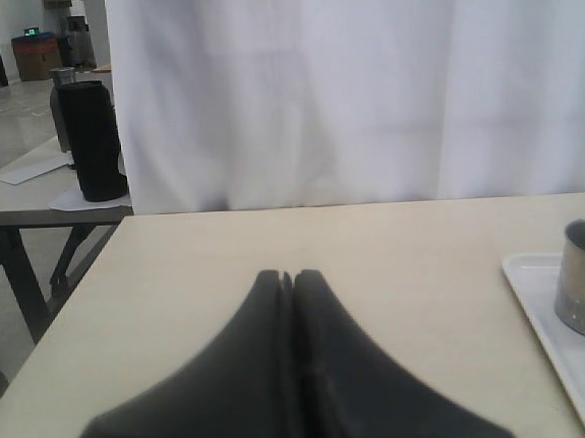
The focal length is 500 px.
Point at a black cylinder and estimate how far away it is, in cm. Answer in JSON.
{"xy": [91, 141], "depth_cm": 73.7}
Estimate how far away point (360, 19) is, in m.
0.581
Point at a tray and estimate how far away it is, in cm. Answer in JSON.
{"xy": [573, 382], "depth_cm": 37.0}
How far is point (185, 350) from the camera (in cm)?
43.7
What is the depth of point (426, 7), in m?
0.578
